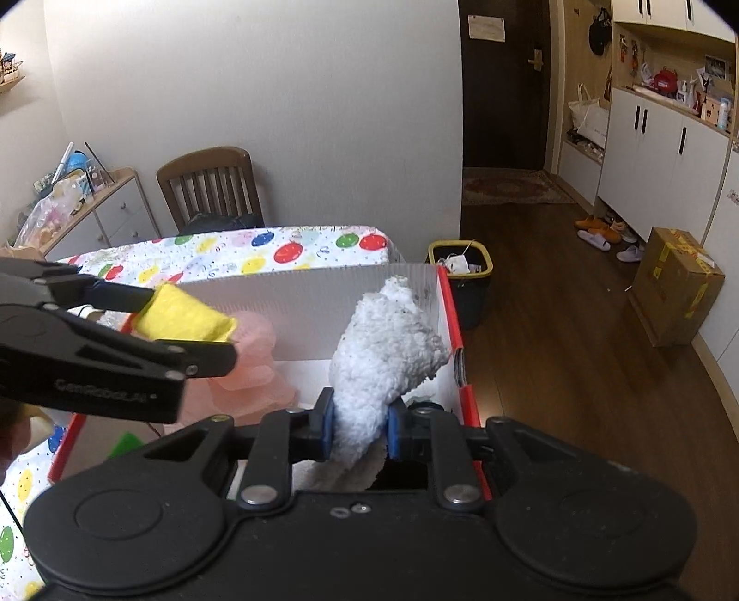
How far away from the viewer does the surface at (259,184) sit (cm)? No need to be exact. That's 119 centimeters.
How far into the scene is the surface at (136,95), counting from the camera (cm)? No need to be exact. It's about 89 centimeters away.
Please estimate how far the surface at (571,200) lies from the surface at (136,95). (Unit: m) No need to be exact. The distance is about 2.74 meters.
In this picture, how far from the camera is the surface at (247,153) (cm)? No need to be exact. Close to 100 centimeters.
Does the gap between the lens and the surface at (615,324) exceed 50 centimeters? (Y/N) Y
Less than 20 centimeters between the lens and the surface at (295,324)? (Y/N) N
